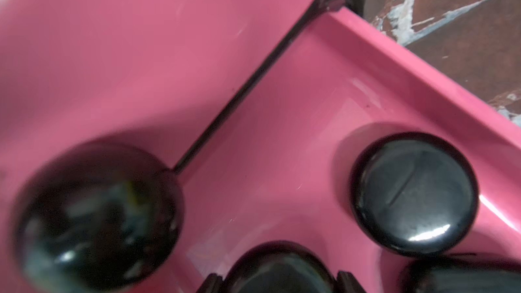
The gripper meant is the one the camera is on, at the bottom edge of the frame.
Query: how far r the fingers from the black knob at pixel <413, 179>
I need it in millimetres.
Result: about 69 millimeters
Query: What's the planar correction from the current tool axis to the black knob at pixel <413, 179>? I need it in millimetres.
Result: right 54 millimeters; up 41 millimeters
